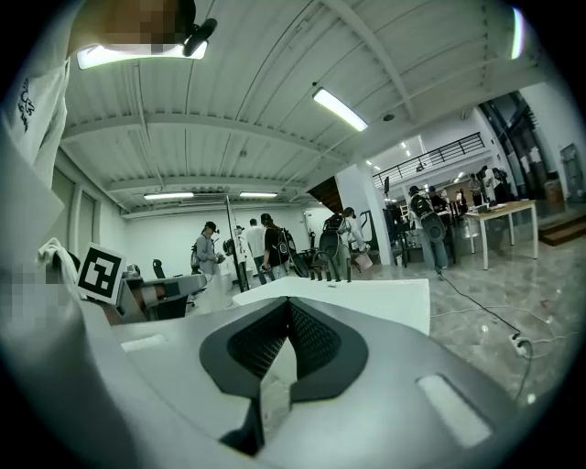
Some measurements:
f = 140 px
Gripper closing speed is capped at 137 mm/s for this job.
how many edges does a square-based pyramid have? 8 edges
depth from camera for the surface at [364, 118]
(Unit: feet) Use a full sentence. In camera coordinates, the surface at [364, 118] has a depth of 6.4 ft.
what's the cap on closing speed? 137 mm/s
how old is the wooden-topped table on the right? Can't tell the table's age from a photo.
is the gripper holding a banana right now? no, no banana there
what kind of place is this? A big indoor workspace with a white ribbed ceiling, strip lights and a shiny tiled floor.
